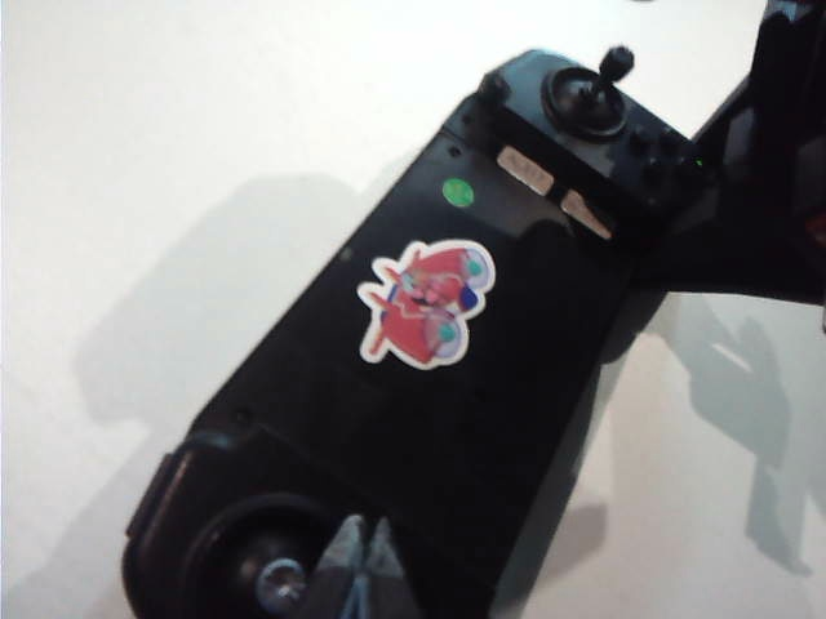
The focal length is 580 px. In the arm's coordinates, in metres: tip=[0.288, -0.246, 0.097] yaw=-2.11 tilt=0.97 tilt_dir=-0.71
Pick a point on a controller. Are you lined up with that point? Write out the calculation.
Controller: at (408, 399)
Where the gripper would land, going straight down: (317, 563)
Error right in the image: about 0.016 m
Error up in the image: about 0.039 m
Image right, in the arm's axes = (cos(yaw), sin(yaw)) = (cos(-2.11), sin(-2.11)) = (-0.513, -0.858)
Image up, in the arm's axes = (-sin(yaw), cos(yaw)) = (0.858, -0.513)
Move = error right * image right + error up * image up = 0.016 * (-0.513, -0.858) + 0.039 * (0.858, -0.513) = (0.025, -0.034) m
Goal = tip + move = (0.288, -0.246) + (0.025, -0.034) = (0.313, -0.280) m
Length of the move = sqrt(0.025^2 + (-0.034)^2) = 0.042 m
Lined up (within 0.02 m)? 0.042 >= 0.02, so no
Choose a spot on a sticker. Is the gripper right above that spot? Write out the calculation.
Sticker: at (431, 290)
Where the gripper would land, going straight down: (317, 563)
Error right in the image: about 0.023 m
Error up in the image: about 0.073 m
Image right, in the arm's axes = (cos(yaw), sin(yaw)) = (cos(-2.11), sin(-2.11)) = (-0.513, -0.858)
Image up, in the arm's axes = (-sin(yaw), cos(yaw)) = (0.858, -0.513)
Move = error right * image right + error up * image up = 0.023 * (-0.513, -0.858) + 0.073 * (0.858, -0.513) = (0.051, -0.057) m
Goal = tip + move = (0.288, -0.246) + (0.051, -0.057) = (0.339, -0.303) m
Length of the move = sqrt(0.051^2 + (-0.057)^2) = 0.076 m
Lined up (within 0.02 m)? 0.076 >= 0.02, so no
